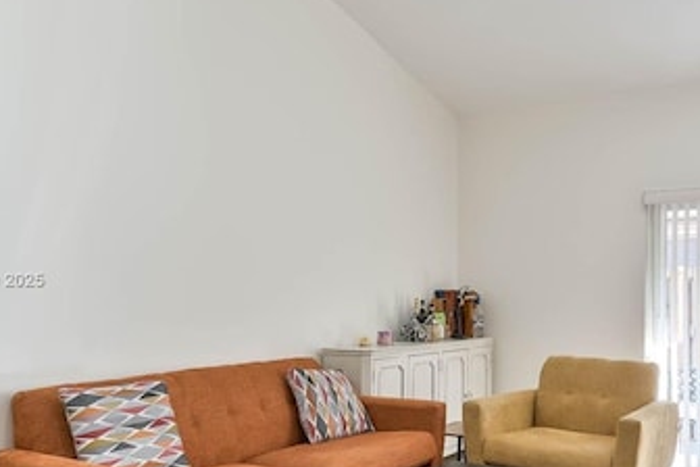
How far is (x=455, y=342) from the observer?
5.09m

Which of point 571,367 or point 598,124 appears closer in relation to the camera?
point 571,367

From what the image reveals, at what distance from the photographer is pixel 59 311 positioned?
10.8 ft

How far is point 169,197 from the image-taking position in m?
3.78

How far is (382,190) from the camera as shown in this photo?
16.8 ft

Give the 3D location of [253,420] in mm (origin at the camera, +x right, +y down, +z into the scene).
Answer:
(-485, 959, 3693)

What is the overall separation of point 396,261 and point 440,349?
2.37ft

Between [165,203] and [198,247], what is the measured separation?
292 mm

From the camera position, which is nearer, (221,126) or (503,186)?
(221,126)

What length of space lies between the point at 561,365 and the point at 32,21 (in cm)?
328

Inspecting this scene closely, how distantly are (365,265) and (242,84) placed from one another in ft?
4.80

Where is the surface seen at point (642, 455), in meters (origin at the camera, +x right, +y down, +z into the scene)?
(1.44, 1.09, 3.29)

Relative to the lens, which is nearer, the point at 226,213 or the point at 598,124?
the point at 226,213

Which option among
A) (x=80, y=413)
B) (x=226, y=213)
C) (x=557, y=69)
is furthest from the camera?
(x=557, y=69)

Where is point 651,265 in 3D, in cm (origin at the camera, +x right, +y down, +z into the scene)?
(211, 22, 478)

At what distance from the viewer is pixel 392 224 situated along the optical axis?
5187mm

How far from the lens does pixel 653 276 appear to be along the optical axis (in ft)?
15.6

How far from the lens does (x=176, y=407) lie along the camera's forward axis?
342cm

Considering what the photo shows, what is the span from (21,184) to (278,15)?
6.22ft

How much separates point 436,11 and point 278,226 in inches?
67.6

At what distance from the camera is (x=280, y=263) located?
14.2ft

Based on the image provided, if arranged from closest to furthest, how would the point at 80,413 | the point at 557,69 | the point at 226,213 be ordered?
1. the point at 80,413
2. the point at 226,213
3. the point at 557,69

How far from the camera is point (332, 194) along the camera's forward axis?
15.5 feet
